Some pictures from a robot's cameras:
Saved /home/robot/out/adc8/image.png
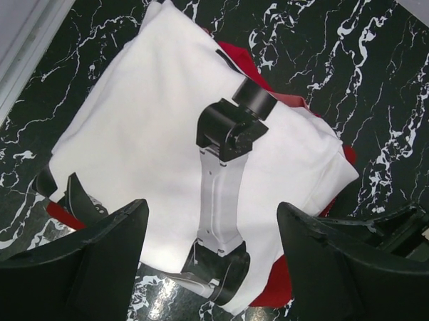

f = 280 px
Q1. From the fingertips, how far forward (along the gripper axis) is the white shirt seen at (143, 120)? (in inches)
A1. Approx. 4.4 inches.

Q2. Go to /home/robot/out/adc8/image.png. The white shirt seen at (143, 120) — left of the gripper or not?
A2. yes

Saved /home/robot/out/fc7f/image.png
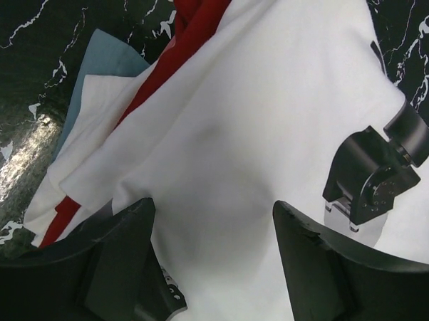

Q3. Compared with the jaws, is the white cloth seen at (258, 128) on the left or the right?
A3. Looks like right.

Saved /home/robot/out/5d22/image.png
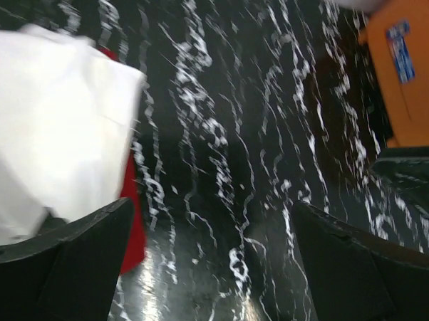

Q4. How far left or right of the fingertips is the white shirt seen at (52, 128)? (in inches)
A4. That's 4.8 inches left.

